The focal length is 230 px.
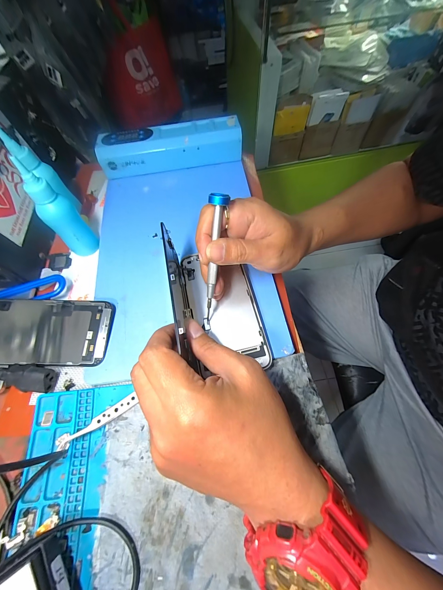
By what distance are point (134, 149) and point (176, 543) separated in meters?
0.431

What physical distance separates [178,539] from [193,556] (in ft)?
0.049

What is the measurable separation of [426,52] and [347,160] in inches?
16.64

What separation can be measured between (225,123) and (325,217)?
211 mm

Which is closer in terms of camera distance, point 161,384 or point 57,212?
point 161,384

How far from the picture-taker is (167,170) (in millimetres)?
347

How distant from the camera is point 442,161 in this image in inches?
10.30

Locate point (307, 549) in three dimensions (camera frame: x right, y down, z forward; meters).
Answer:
(0.043, 0.128, 0.118)

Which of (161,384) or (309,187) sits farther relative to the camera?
(309,187)

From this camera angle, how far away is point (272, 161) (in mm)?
850

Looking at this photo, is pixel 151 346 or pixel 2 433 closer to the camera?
pixel 151 346

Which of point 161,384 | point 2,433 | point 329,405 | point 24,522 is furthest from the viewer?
point 329,405

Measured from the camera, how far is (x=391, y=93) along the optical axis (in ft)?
2.418

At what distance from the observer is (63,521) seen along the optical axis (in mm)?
179

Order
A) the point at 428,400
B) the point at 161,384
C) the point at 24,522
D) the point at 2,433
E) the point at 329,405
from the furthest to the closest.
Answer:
the point at 329,405 > the point at 428,400 > the point at 2,433 > the point at 24,522 > the point at 161,384

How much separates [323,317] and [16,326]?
0.581 m

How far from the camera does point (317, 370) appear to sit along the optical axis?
100.1 centimetres

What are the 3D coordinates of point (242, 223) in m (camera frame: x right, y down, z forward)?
(0.017, -0.062, 0.195)

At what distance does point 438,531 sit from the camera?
320 millimetres

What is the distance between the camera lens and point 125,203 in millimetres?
328

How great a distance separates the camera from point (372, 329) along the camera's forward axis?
46.5 centimetres

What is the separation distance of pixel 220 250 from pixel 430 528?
47.8 centimetres

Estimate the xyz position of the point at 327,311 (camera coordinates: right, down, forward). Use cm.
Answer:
(22.9, 3.6, 49.9)
